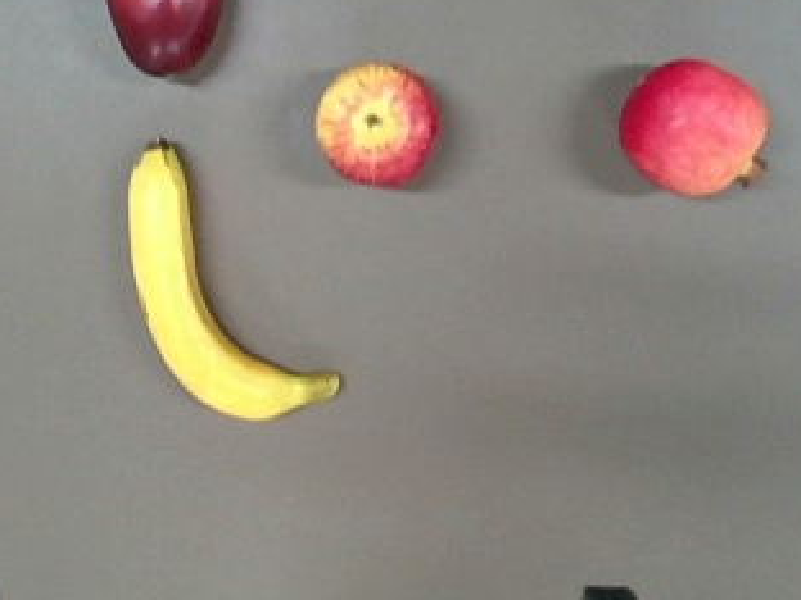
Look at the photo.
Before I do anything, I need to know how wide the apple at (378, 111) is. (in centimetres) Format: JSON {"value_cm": 6.8}
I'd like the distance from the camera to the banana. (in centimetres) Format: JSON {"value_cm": 61.5}
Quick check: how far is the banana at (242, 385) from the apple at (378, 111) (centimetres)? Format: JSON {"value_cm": 19.0}
